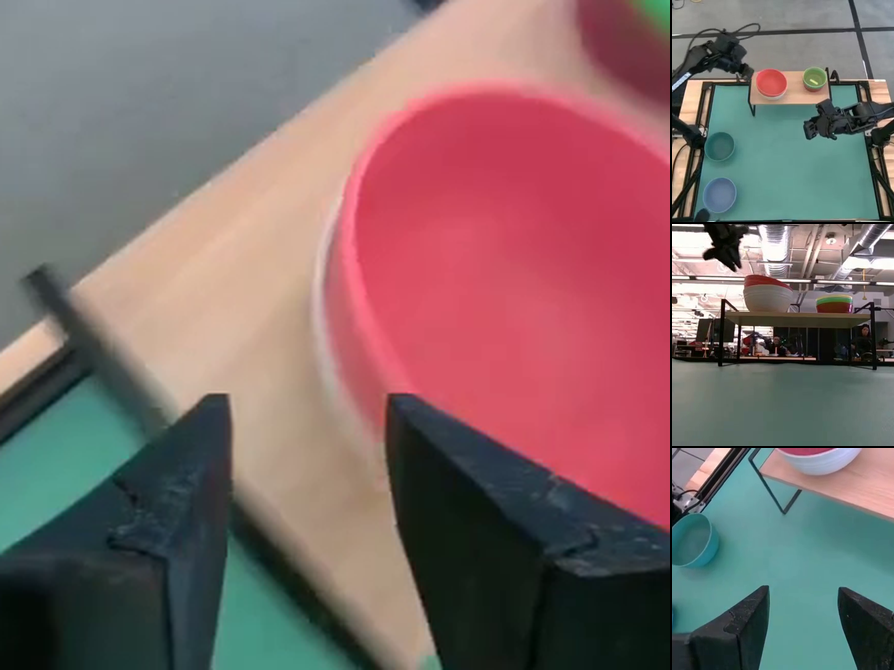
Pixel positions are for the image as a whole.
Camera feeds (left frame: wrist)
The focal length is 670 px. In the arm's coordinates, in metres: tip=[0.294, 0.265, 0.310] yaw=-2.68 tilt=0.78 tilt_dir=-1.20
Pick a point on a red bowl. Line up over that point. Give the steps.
Red bowl: pixel (572, 324)
Where the gripper would land: (244, 528)
Offset right in the picture ≈ 0.123 m
Offset up in the picture ≈ 0.070 m
Picture right, in the arm's axes = (cos(yaw), sin(yaw)) = (cos(-2.68), sin(-2.68)) = (-0.895, -0.445)
Picture up, in the arm's axes = (-sin(yaw), cos(yaw)) = (0.445, -0.895)
Move = offset right × picture right + offset up × picture up = 0.123 × (-0.895, -0.445) + 0.070 × (0.445, -0.895) = (-0.079, -0.117) m
New position = tip + move = (0.294, 0.265) + (-0.079, -0.117) = (0.215, 0.148) m
Distance to move = √((-0.079)² + (-0.117)²) = 0.141 m
Already lined up (within 0.02 m)? 0.141 ≥ 0.02, so no
